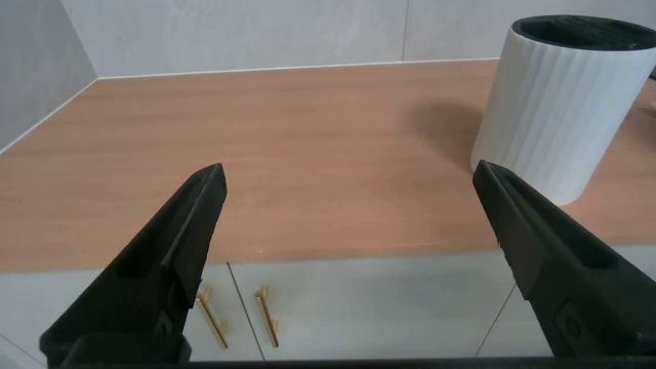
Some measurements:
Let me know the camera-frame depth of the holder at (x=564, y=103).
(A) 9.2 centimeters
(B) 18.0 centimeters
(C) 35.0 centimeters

(C)

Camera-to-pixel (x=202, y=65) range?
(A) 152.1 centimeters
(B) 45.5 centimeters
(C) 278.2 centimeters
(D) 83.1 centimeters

(D)

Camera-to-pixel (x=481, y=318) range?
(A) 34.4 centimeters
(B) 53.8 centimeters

(B)

